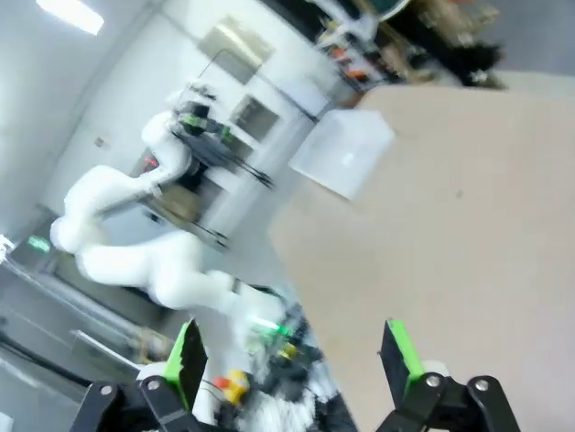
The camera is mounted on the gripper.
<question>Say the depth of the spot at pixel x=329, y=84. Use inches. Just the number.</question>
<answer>160.7</answer>
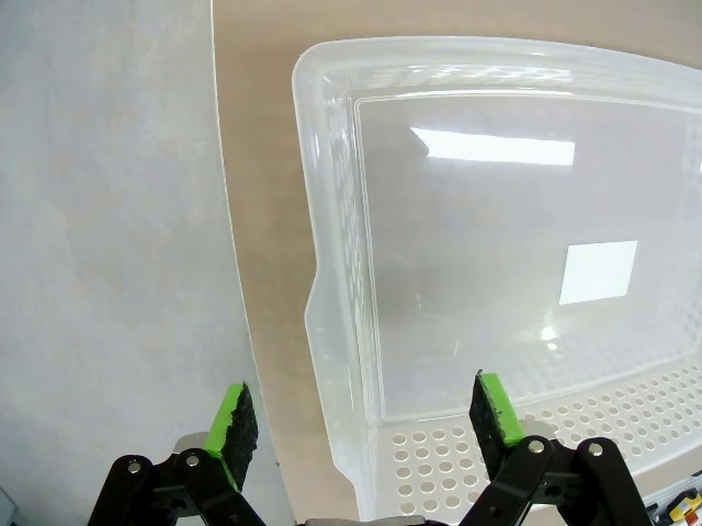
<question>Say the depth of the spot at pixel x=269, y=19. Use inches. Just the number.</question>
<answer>5.5</answer>
